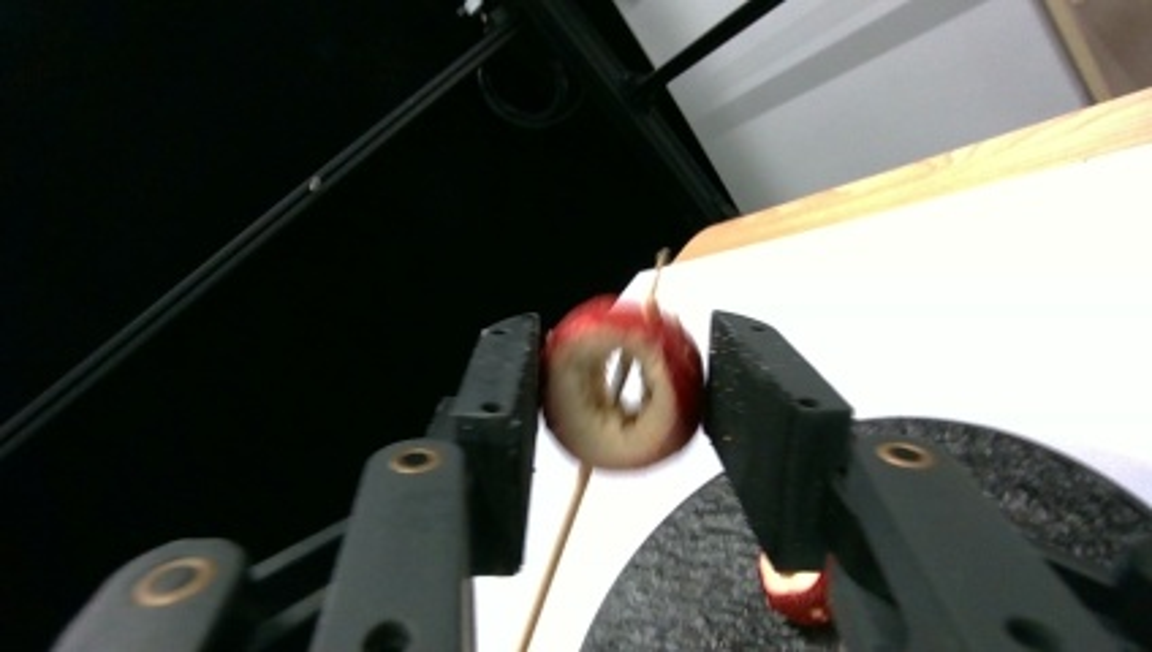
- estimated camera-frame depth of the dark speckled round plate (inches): 9.9
